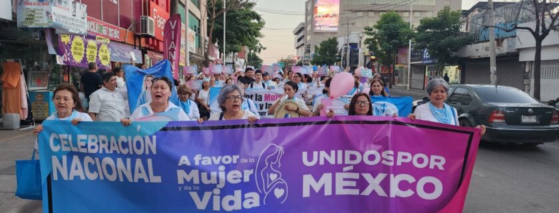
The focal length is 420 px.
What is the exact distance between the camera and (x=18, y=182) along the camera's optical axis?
366 centimetres

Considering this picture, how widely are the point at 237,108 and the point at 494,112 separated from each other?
643cm

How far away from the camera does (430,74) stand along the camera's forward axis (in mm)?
40938

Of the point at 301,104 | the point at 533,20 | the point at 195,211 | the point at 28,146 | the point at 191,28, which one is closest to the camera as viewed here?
the point at 195,211

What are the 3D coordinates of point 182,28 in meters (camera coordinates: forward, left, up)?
(26.92, 6.22, 4.98)

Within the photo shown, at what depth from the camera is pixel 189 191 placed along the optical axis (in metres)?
3.58

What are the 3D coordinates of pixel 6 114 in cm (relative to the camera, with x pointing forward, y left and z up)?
(1021, 664, -20)

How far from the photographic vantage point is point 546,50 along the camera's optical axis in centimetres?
2247

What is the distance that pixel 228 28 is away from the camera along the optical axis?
45.6 metres

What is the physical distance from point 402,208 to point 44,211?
10.3 ft

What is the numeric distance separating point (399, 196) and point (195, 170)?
1.81 meters

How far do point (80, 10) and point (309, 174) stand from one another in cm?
986

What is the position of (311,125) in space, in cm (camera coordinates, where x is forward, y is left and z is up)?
(382, -29, -17)

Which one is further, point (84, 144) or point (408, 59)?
point (408, 59)

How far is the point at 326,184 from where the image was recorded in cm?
372

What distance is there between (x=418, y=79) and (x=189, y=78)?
120 feet

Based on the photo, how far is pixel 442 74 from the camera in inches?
1366

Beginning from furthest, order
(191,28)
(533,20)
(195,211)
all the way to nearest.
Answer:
(191,28) → (533,20) → (195,211)

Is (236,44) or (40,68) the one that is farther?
(236,44)

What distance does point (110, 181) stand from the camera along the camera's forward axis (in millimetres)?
3643

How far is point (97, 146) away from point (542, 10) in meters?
16.6

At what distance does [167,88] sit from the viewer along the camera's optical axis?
4188 millimetres

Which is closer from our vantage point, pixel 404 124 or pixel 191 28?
pixel 404 124
